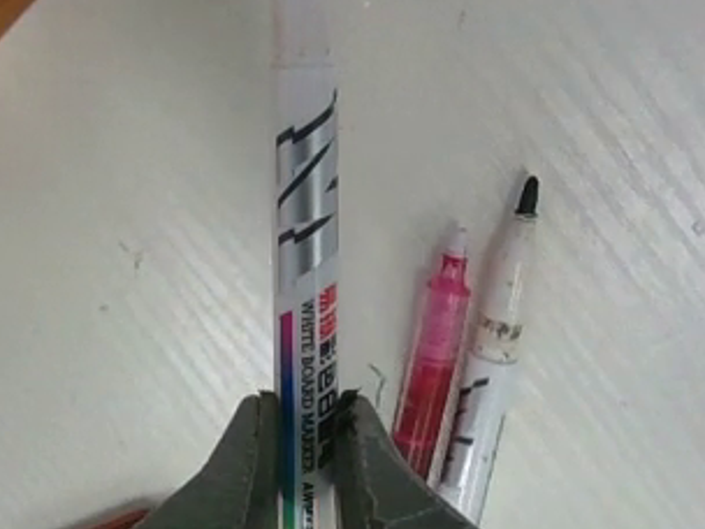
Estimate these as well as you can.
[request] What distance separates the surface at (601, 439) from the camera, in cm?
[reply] 18.7cm.
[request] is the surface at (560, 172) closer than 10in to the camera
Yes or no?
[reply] Yes.
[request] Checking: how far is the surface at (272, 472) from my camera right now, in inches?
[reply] 4.3in.
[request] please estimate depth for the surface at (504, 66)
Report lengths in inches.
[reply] 6.8in.
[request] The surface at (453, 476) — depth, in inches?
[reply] 7.4in.
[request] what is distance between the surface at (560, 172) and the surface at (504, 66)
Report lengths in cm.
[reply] 2.3cm.
